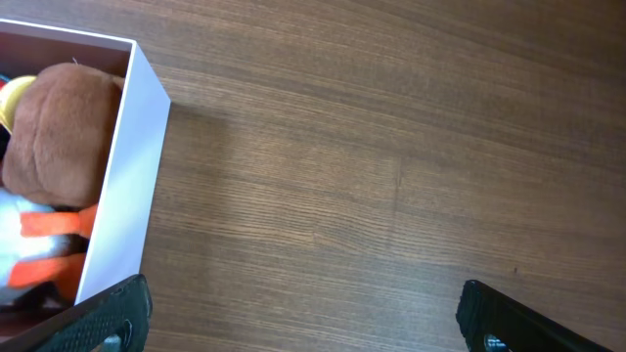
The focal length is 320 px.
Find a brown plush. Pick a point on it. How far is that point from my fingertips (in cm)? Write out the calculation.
Where the fingertips would meet: pixel (309, 291), depth ≈ 9.5 cm
Brown plush: pixel (66, 112), depth ≈ 20.3 cm
Forward = object depth - fingertip depth = 20.3 - 9.5 = 10.8 cm
Right of the fingertips ≈ -15.7 cm
Down from the fingertips ≈ -7.5 cm
Straight-line distance = sqrt(forward^2 + right^2 + down^2) = sqrt(10.8^2 + (-15.7)^2 + (-7.5)^2) = 20.5 cm
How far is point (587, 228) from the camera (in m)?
0.345
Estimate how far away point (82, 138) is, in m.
0.206
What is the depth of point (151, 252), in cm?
26.8
